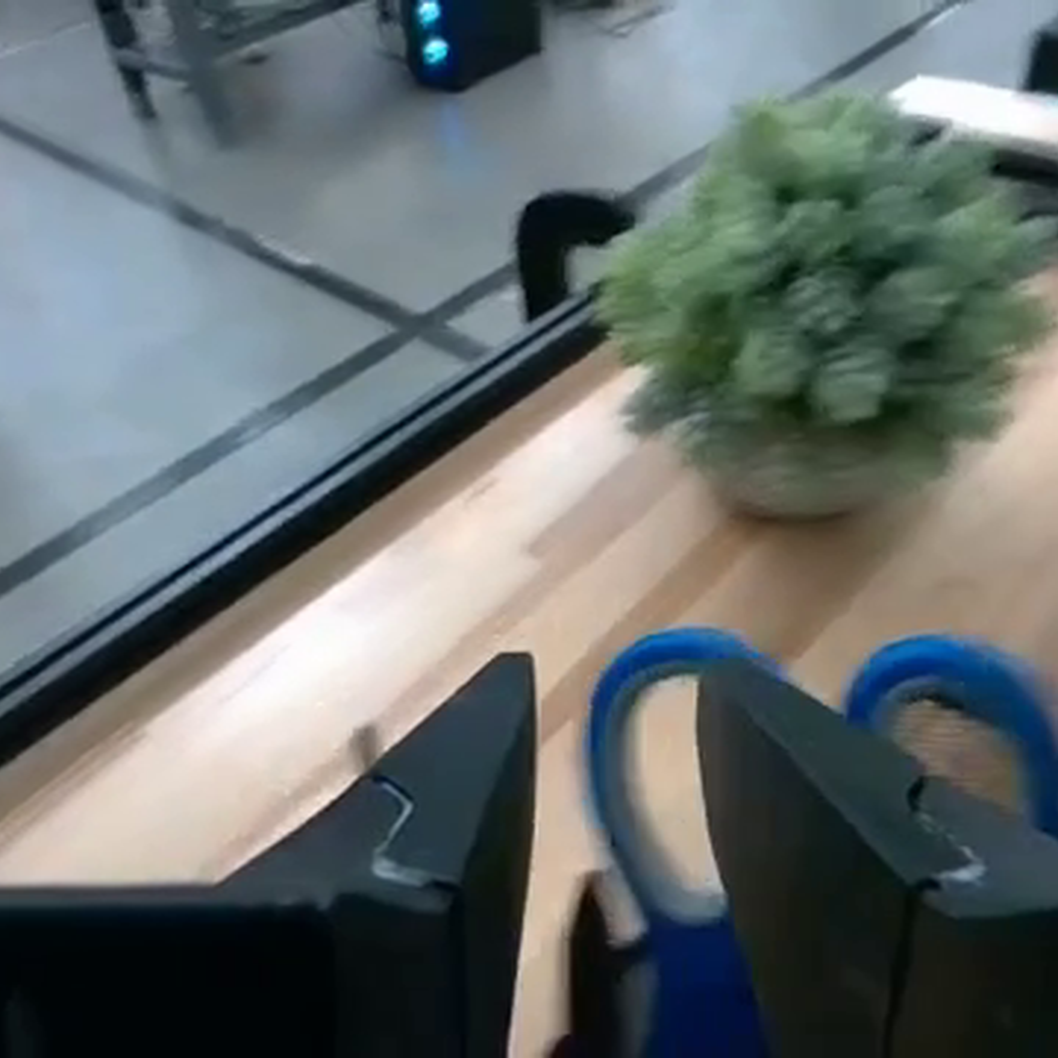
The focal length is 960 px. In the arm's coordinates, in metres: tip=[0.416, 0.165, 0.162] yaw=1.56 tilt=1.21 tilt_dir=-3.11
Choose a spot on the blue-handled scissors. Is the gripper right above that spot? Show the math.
Blue-handled scissors: at (697, 985)
Spot straight below the gripper: (662, 957)
Error right in the image: about 0.005 m
Error up in the image: about -0.004 m
Image right, in the arm's axes = (cos(yaw), sin(yaw)) = (cos(1.56), sin(1.56)) = (0.011, 1.000)
Image up, in the arm's axes = (-sin(yaw), cos(yaw)) = (-1.000, 0.011)
Move = error right * image right + error up * image up = 0.005 * (0.011, 1.000) + (-0.004) * (-1.000, 0.011) = (0.004, 0.005) m
Goal = tip + move = (0.416, 0.165) + (0.004, 0.005) = (0.420, 0.170) m
Distance to move = sqrt(0.004^2 + 0.005^2) = 0.006 m
Lined up (within 0.02 m)? 0.006 < 0.02, so yes
